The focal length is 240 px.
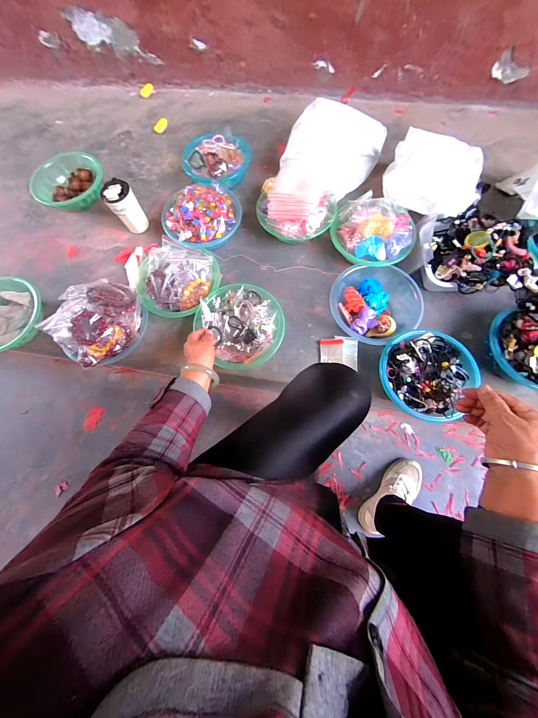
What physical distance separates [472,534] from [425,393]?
1.139 ft

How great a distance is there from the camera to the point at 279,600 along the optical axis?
7.38 inches

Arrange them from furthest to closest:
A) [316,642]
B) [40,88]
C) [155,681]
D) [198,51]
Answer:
[40,88] > [198,51] > [316,642] > [155,681]

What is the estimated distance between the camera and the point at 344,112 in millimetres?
845

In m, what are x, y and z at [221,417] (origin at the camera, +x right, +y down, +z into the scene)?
(-0.159, 0.197, 0.816)

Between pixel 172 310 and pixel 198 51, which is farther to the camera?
pixel 198 51

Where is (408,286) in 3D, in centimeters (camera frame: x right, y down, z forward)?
(38.9, -20.1, 68.1)

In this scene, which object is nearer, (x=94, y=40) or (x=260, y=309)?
(x=260, y=309)

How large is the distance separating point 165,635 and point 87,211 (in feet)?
3.76

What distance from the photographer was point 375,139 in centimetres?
86.6

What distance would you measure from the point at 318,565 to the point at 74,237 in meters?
1.17

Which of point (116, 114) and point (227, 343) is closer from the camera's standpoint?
point (227, 343)

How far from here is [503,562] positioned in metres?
0.27

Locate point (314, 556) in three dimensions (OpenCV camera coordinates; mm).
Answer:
(43, 184, 228)

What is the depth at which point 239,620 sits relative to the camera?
0.17 metres

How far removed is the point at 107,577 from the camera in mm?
146

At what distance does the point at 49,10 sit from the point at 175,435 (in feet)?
5.47

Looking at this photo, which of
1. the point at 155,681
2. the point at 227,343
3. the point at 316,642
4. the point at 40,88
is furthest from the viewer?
the point at 40,88

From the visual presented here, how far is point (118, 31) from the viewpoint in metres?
0.93

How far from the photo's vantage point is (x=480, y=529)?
0.30 m

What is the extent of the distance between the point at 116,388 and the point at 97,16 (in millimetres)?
1381

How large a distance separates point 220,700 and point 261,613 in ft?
0.18

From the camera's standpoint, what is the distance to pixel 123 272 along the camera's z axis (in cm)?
78.8
